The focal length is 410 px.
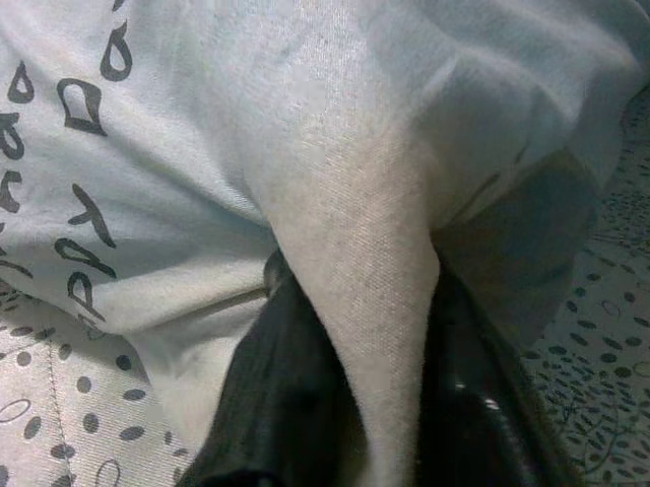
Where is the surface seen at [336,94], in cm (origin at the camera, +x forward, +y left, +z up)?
(6.1, -0.2, 2.1)

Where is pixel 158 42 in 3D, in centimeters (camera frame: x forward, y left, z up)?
(9.2, 3.7, 4.4)

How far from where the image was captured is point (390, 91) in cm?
6.0

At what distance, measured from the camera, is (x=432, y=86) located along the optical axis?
63mm

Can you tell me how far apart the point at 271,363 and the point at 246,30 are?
55 millimetres

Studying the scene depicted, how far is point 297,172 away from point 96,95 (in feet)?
0.227

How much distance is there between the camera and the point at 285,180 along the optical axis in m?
0.062

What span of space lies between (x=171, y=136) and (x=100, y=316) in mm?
67

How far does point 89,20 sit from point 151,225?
55 millimetres

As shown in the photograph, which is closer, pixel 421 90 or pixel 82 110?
pixel 421 90

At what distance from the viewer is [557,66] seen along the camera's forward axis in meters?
0.091

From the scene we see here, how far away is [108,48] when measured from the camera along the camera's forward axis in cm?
10.2

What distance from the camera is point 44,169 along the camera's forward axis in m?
0.113

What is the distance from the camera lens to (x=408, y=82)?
0.062 meters

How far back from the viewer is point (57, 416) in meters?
0.157

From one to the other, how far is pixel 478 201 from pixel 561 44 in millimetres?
44

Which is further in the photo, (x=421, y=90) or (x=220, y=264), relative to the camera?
(x=220, y=264)

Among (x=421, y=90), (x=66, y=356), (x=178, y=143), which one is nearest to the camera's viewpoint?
(x=421, y=90)

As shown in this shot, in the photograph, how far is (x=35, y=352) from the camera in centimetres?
17.7

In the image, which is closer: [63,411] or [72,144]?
[72,144]

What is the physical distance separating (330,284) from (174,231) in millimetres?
59

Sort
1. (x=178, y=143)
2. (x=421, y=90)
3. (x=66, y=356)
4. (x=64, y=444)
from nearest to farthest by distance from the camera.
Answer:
1. (x=421, y=90)
2. (x=178, y=143)
3. (x=64, y=444)
4. (x=66, y=356)

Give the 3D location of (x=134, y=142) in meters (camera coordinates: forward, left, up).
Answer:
(0.098, 0.045, 0.023)
